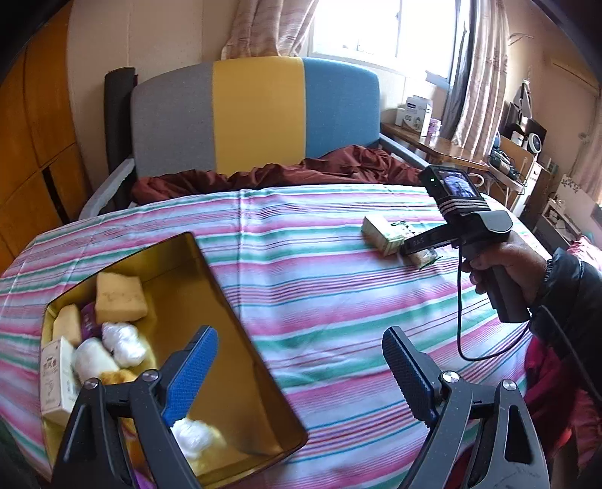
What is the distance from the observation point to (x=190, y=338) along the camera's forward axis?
0.229 metres

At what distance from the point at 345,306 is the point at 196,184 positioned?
464mm

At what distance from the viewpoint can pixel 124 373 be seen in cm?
14.2

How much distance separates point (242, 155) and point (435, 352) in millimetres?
926

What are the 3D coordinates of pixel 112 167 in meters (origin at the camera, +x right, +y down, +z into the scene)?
(-0.882, -0.446, 0.748)

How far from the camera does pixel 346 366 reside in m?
0.216

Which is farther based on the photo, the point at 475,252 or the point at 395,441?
the point at 475,252

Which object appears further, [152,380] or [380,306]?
[380,306]

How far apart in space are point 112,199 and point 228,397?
2.635 feet

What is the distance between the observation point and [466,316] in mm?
265

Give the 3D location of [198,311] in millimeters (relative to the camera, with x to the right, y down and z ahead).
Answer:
(-121, 59, 253)

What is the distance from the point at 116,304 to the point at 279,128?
2.853ft

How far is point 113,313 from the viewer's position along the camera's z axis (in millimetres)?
199

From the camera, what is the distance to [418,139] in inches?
38.16

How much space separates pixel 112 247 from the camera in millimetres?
327

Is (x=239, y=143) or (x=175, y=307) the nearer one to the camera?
(x=175, y=307)

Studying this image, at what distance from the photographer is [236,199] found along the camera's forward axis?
431mm
